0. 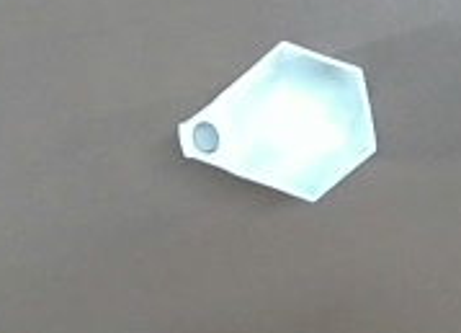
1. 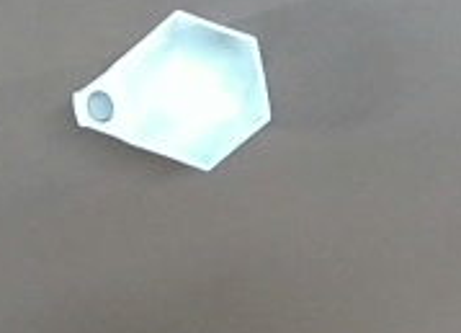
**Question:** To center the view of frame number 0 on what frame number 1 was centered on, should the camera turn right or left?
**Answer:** right

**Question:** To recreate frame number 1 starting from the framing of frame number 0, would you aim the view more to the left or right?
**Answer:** right

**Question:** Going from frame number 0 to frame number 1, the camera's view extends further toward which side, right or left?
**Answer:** right

